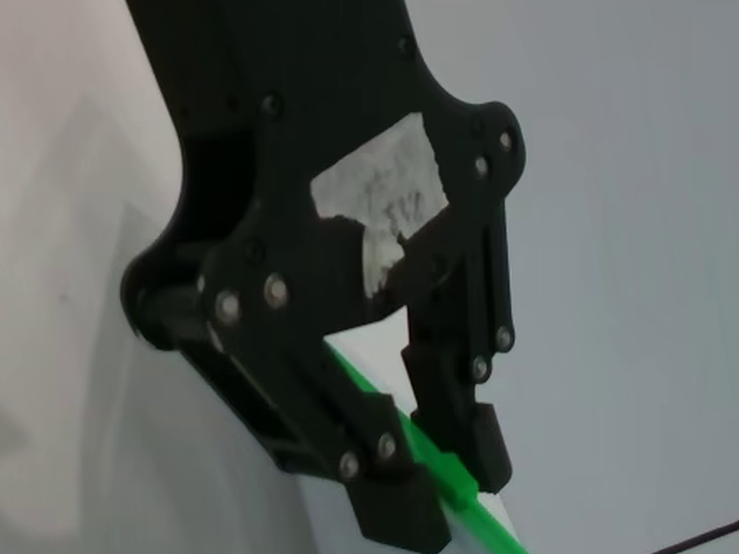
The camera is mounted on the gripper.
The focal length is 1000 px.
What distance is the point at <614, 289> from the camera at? 46cm
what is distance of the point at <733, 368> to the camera 43cm
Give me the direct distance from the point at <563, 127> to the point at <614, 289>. 8cm
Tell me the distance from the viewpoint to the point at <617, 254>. 46cm
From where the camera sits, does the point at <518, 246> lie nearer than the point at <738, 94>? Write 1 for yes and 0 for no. 0
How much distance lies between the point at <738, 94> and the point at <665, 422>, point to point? 15cm
